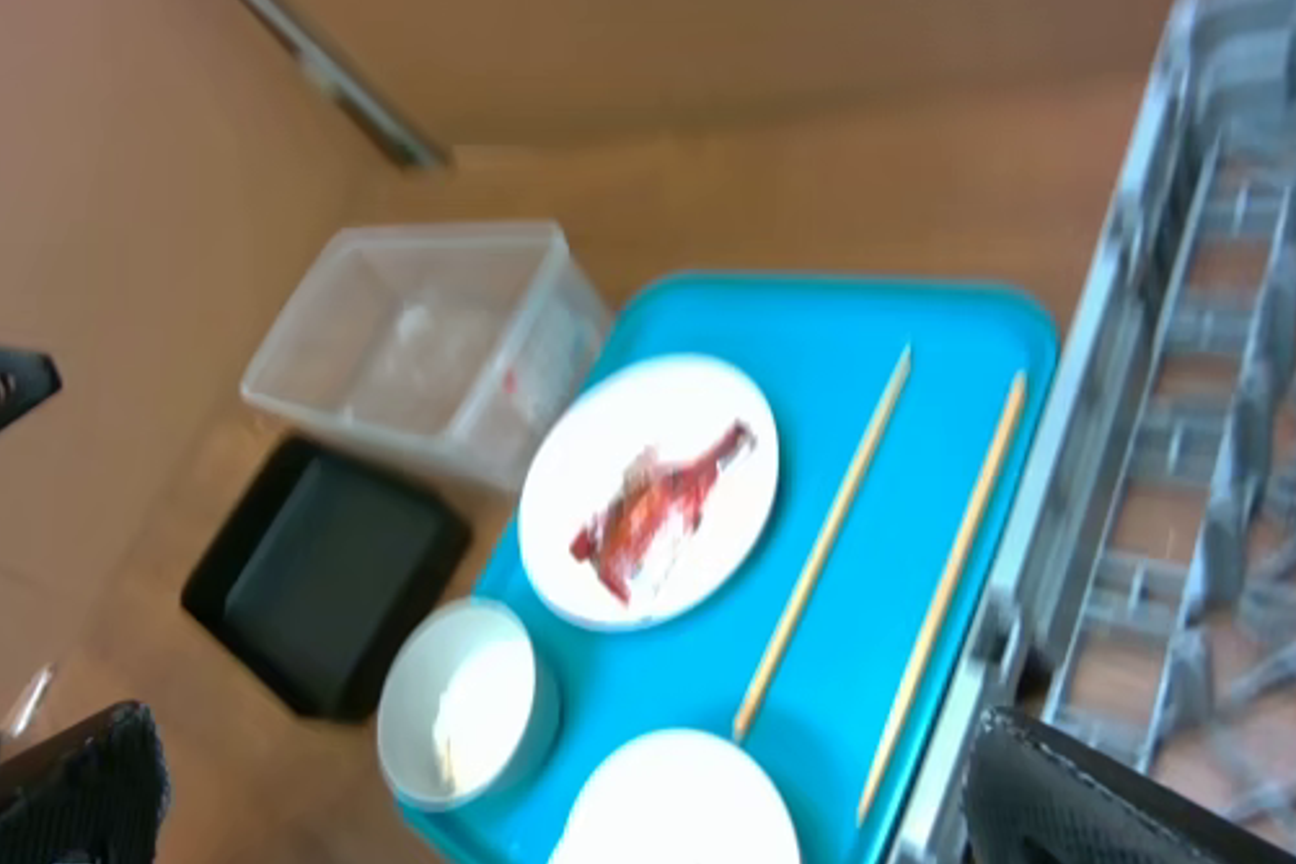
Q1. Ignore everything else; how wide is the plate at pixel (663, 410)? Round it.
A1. Around 19 centimetres, I'd say.

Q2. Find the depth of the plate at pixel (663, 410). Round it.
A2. Close to 57 centimetres.

